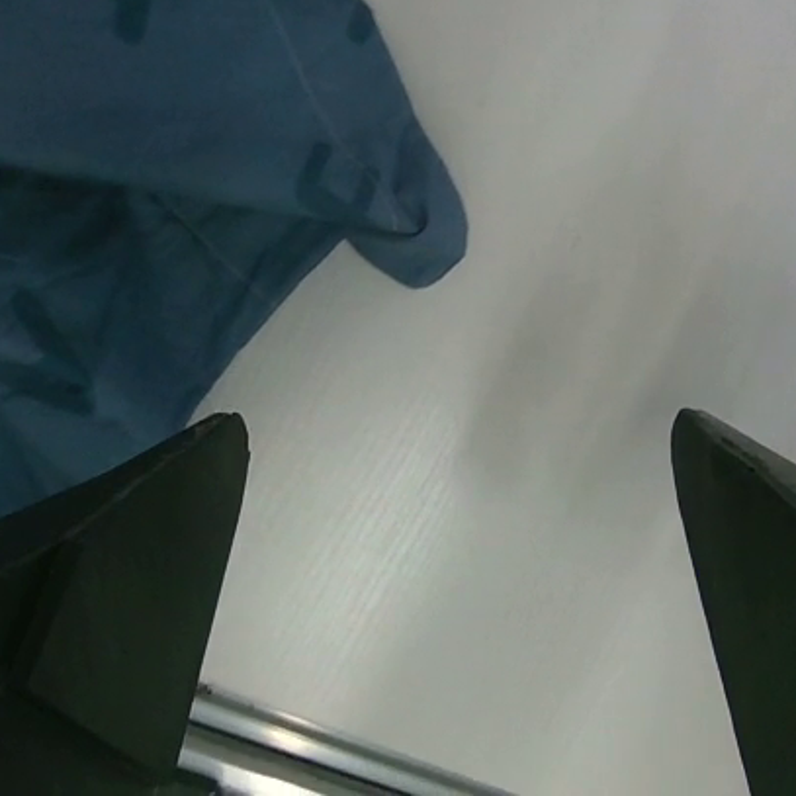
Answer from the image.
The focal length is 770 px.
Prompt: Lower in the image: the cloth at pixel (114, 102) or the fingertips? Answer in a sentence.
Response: In the image, the fingertips appear lower than the cloth at pixel (114, 102).

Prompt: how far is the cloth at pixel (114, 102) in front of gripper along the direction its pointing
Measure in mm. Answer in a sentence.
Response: Measured along the approach axis, the fingertips are short of the cloth at pixel (114, 102) by 145 mm.

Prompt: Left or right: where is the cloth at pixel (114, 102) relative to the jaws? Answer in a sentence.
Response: In the photo, the cloth at pixel (114, 102) is found to the left of the gripper.

